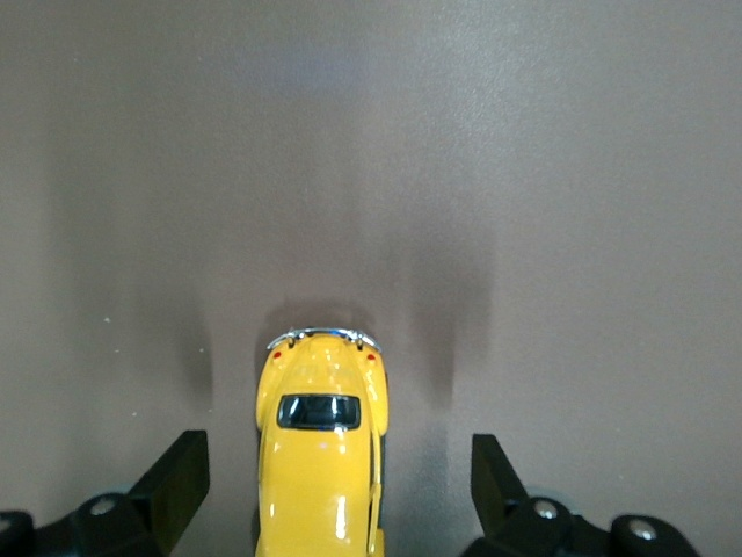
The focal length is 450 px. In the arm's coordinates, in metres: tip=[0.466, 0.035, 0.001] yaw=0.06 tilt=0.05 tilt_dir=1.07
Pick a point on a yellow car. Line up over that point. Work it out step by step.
Yellow car: pixel (321, 458)
Where the gripper would land: (344, 443)
Offset right in the image: about -0.007 m
Offset up in the image: about 0.003 m
Image right, in the arm's axes = (cos(yaw), sin(yaw)) = (cos(0.06), sin(0.06)) = (0.998, 0.060)
Image up, in the arm's axes = (-sin(yaw), cos(yaw)) = (-0.060, 0.998)
Move = offset right * image right + offset up * image up = -0.007 * (0.998, 0.060) + 0.003 * (-0.060, 0.998) = (-0.007, 0.003) m
Goal = tip + move = (0.466, 0.035) + (-0.007, 0.003) = (0.459, 0.038) m
Length of the move = sqrt((-0.007)^2 + 0.003^2) = 0.008 m
Lined up to begin with (within 0.02 m)? 0.008 < 0.02, so yes
